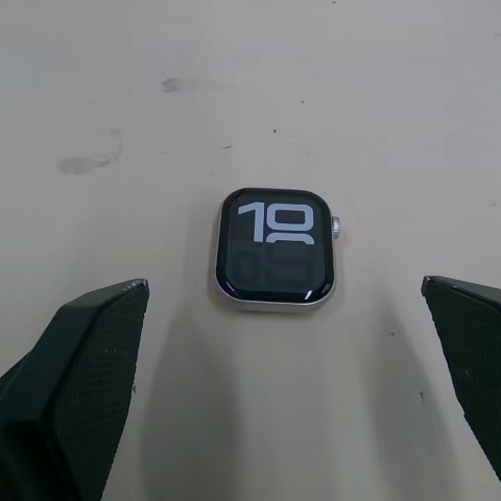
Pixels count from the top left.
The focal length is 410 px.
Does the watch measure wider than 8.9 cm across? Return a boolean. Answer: false
